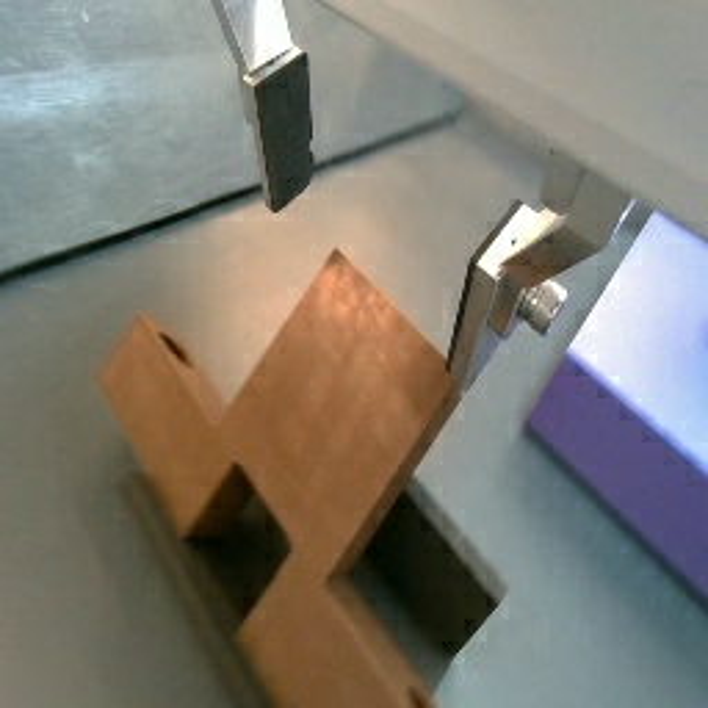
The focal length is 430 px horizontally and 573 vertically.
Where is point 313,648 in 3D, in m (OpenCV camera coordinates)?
(-0.010, 0.071, 0.137)

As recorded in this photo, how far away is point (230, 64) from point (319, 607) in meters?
0.31

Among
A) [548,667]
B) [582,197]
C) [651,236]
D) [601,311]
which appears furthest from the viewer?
[651,236]

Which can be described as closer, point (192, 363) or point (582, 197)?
point (582, 197)

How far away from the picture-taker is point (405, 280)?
1.076ft

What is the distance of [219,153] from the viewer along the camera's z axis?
32.4 cm

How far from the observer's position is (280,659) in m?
0.14

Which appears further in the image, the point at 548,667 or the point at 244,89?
the point at 548,667

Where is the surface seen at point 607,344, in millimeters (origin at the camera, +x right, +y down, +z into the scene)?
(149, -4, 245)

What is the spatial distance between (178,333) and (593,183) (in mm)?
221

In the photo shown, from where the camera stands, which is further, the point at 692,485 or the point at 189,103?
the point at 189,103

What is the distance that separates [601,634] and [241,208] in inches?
11.93

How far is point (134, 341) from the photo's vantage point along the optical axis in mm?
184

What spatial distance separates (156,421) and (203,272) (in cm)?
12.8

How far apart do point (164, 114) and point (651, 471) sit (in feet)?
1.12

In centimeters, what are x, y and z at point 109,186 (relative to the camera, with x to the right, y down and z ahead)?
(-15.2, -8.0, 27.4)

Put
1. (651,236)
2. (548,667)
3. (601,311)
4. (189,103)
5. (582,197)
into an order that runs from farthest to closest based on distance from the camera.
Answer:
1. (651,236)
2. (189,103)
3. (601,311)
4. (548,667)
5. (582,197)

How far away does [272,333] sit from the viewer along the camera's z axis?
26.8cm

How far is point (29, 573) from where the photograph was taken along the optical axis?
168 millimetres

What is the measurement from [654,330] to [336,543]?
0.778ft

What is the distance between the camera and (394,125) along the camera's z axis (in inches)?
17.86

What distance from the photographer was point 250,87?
5.31 inches

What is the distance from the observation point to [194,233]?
0.996ft
